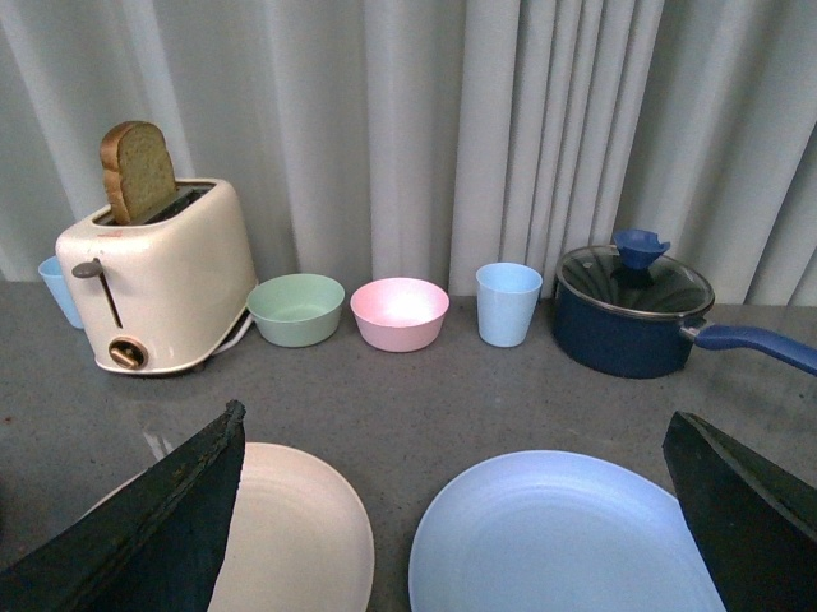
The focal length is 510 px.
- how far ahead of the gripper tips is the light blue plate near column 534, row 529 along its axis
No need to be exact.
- 18 cm
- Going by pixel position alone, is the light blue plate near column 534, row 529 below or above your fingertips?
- Below
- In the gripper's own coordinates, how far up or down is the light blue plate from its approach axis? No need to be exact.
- Down: 27 cm
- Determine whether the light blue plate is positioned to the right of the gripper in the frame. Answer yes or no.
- Yes
